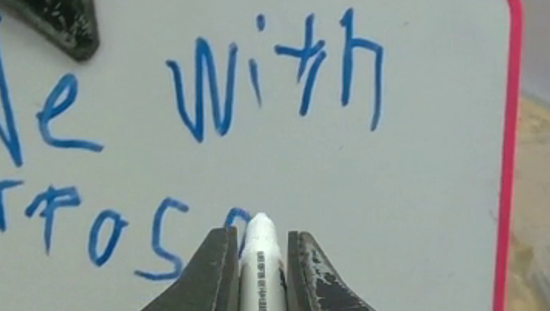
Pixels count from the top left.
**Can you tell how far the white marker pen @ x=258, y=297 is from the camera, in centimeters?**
~11.7cm.

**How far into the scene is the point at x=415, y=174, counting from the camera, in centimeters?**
~29.8cm.

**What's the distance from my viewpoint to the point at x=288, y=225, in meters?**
~0.297m.

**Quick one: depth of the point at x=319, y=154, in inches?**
~11.5in.

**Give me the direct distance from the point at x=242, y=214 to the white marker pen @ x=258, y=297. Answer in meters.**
~0.178m.

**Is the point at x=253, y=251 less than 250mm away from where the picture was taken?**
Yep.

